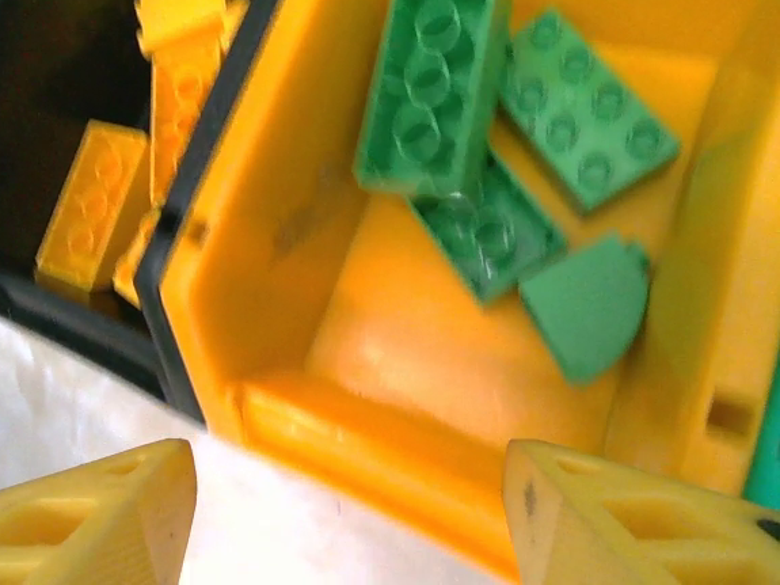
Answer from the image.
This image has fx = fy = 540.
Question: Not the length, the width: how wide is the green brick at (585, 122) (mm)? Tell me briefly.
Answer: 31 mm or so.

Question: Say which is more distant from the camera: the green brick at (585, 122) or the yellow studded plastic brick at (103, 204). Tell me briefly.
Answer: I think the yellow studded plastic brick.

